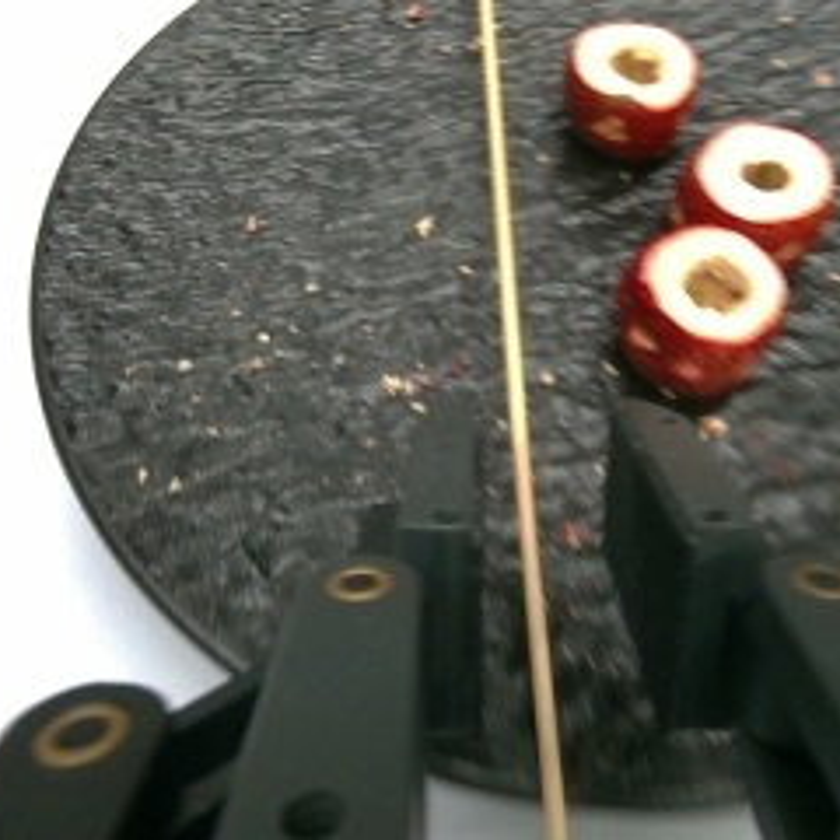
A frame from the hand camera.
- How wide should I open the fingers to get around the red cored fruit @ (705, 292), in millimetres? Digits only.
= 28
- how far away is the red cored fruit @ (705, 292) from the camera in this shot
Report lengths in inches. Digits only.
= 5.5
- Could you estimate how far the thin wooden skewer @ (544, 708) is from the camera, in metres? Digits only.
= 0.109
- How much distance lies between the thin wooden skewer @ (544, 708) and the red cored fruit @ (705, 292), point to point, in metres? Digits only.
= 0.079
